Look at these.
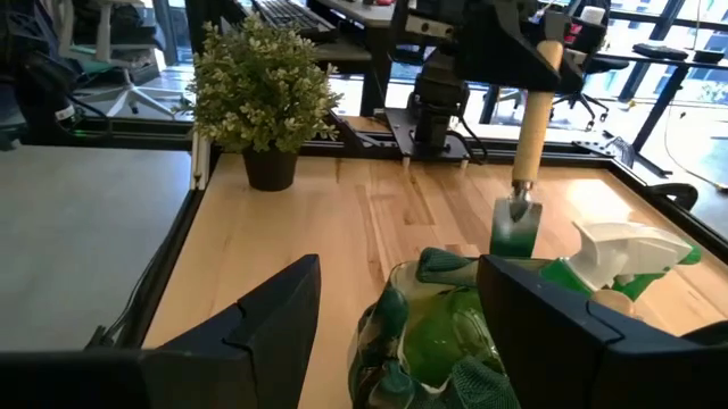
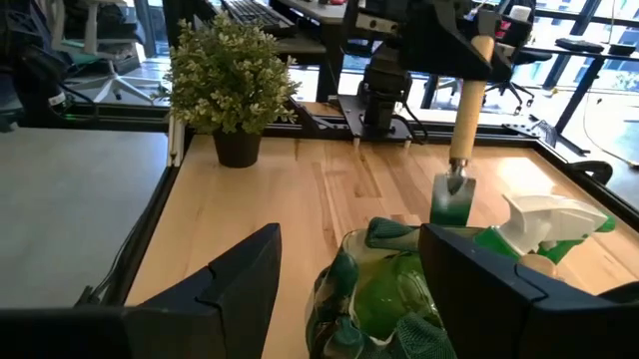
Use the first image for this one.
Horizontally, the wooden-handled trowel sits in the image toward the right.
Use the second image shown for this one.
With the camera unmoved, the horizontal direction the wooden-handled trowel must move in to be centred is left.
